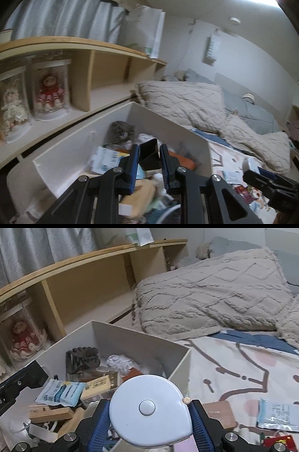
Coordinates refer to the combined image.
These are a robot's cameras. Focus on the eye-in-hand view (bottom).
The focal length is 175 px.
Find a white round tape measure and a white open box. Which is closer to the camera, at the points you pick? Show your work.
White round tape measure: pixel (149, 418), depth ≈ 10.5 cm
White open box: pixel (143, 342), depth ≈ 34.7 cm
Compare the depths: 10.5 < 34.7
Answer: white round tape measure
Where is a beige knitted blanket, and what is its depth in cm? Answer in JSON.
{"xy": [219, 297], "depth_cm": 52.7}
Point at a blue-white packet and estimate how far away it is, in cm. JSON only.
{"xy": [279, 414], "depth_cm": 25.2}
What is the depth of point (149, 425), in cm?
10.3
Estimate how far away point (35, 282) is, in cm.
40.6
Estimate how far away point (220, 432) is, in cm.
8.0
